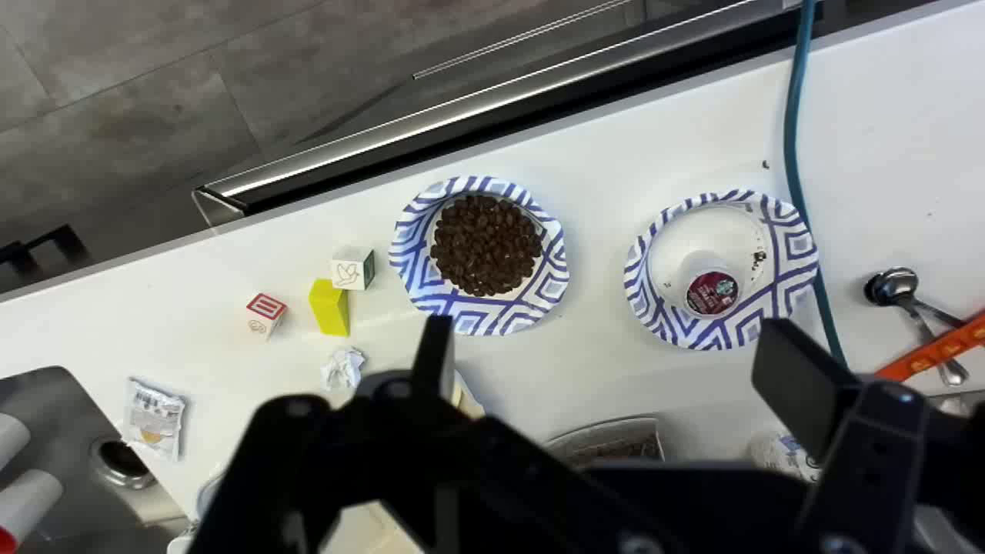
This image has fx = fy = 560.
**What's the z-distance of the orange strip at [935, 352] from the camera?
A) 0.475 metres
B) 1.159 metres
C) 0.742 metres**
A) 0.475 metres

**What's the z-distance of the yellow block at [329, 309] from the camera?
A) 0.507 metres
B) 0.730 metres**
A) 0.507 metres

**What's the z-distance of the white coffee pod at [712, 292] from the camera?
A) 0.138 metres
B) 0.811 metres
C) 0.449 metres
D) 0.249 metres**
C) 0.449 metres

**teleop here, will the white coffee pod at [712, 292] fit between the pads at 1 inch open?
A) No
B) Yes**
A) No

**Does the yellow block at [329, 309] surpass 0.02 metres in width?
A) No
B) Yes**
B) Yes

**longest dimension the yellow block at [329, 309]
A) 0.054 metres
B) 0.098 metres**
A) 0.054 metres

